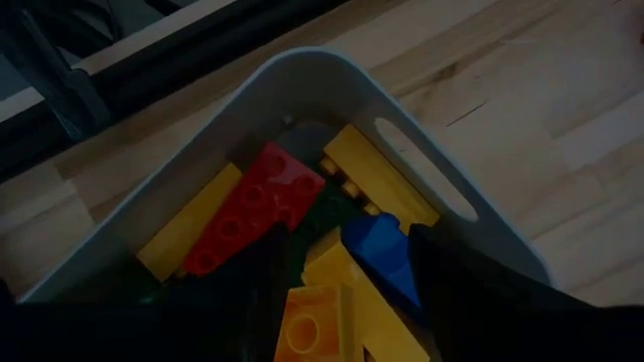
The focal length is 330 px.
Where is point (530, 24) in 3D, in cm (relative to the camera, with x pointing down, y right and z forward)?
(-9.7, 12.6, 19.7)

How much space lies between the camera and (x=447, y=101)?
195mm

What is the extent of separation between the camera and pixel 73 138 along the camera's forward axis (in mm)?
163

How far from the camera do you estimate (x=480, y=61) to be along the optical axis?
0.641 ft

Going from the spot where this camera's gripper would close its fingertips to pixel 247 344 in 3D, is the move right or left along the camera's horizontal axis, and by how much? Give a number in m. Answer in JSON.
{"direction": "left", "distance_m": 0.025}

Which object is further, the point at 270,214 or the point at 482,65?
the point at 482,65

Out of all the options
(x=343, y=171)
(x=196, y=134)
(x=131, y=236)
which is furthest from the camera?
(x=343, y=171)

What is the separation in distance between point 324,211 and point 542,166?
0.465 ft

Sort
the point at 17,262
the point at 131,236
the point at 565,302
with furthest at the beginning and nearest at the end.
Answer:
1. the point at 17,262
2. the point at 131,236
3. the point at 565,302

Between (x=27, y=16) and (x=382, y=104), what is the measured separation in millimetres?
179

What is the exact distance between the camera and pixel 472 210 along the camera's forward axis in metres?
0.14

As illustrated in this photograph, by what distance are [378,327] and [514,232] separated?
63 mm

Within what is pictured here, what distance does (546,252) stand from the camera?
0.20 m

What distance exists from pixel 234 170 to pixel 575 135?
0.20 m

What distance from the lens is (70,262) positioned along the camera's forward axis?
108mm

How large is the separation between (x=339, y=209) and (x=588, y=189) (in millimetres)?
160

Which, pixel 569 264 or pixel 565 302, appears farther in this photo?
pixel 569 264

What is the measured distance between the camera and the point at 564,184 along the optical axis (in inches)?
7.74

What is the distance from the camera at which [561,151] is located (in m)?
0.20

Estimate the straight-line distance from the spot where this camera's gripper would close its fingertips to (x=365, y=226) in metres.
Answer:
0.03

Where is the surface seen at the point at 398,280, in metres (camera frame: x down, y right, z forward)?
(0.039, 0.030, 0.131)

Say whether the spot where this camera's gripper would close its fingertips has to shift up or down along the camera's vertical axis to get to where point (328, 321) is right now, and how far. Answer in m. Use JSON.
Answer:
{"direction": "down", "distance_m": 0.033}

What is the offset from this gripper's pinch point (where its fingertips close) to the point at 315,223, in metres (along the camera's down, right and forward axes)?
(0.000, -0.014, 0.042)

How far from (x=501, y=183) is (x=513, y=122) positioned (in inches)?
1.50

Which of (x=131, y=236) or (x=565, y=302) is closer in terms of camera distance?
(x=565, y=302)

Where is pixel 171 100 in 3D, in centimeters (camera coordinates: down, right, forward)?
(-4.9, -8.9, 18.9)

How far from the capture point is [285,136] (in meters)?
0.18
